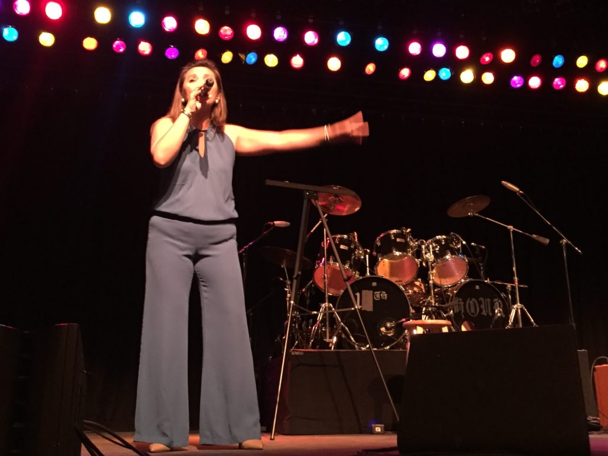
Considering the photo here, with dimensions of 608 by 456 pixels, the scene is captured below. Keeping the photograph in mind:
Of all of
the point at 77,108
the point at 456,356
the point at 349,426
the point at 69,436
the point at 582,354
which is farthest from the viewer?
the point at 77,108

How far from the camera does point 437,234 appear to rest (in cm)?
671

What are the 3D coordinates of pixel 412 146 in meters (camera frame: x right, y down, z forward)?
(1.16, -0.87, 6.71)

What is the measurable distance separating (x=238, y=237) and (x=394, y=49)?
2.28m

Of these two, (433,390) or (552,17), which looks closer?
(433,390)

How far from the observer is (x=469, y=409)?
1.95m

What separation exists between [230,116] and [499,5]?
2.71m

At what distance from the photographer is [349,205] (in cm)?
551

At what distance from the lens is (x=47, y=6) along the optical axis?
197 inches

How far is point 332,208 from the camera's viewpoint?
215 inches

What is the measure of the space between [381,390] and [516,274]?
121 inches

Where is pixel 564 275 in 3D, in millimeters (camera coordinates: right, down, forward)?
(2796, 513, 6754)

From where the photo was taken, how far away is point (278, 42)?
559 centimetres

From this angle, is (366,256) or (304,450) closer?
(304,450)

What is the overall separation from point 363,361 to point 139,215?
9.00 ft

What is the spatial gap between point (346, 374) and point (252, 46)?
3.00m

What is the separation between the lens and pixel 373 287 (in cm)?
548

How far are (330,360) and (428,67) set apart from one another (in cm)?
311

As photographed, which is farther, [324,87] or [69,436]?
[324,87]

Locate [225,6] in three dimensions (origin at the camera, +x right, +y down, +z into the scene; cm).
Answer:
(-66, -187, 531)

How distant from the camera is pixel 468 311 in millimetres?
5848

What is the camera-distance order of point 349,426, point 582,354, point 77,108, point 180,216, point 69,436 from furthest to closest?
point 77,108 → point 582,354 → point 349,426 → point 180,216 → point 69,436

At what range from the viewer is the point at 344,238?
5879mm
